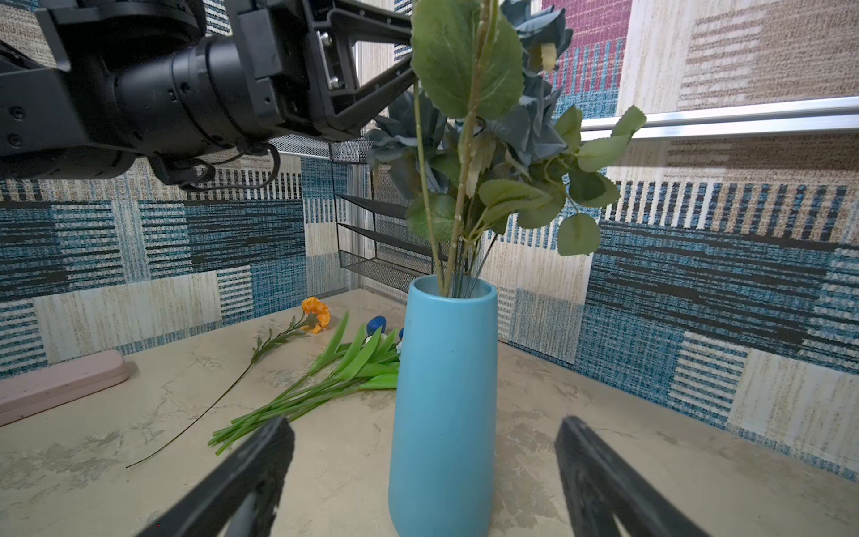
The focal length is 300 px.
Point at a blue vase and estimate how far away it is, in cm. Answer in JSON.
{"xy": [443, 453], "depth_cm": 23.4}
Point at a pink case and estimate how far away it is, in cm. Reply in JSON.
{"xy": [85, 381], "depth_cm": 42.6}
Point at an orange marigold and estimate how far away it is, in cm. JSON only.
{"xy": [311, 304], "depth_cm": 64.0}
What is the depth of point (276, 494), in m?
0.086
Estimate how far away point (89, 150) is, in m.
0.181
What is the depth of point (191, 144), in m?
0.195
